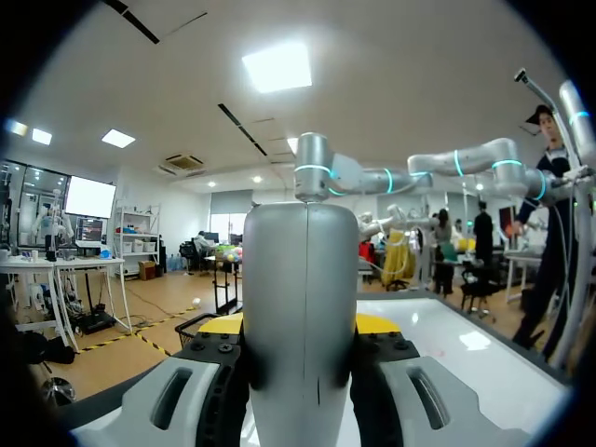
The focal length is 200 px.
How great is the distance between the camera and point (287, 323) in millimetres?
69

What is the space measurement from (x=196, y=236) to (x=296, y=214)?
554.1 cm

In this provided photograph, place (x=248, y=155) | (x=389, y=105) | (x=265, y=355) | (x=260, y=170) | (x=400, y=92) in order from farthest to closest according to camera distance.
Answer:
(x=260, y=170) → (x=248, y=155) → (x=389, y=105) → (x=400, y=92) → (x=265, y=355)

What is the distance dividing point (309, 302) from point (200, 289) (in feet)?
12.56

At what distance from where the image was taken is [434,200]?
4.09 metres

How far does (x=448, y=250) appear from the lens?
1978 millimetres

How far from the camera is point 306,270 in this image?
0.07 metres

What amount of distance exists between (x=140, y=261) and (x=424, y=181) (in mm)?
4983

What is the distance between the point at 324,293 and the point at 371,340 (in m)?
0.03

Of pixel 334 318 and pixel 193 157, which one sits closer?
pixel 334 318

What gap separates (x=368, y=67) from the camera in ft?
4.54

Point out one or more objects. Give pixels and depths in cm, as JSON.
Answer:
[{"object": "bright square panel light", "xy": [277, 67], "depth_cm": 138.0}]

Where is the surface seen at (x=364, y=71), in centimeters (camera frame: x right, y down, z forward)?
(62.9, -162.7, 144.7)

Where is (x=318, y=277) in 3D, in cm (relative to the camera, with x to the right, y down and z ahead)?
(0.6, 1.7, 7.1)

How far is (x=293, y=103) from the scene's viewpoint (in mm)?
2092

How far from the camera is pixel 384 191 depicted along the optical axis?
0.66 metres

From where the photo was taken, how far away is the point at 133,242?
3.12 m

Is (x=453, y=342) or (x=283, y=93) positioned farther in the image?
(x=283, y=93)
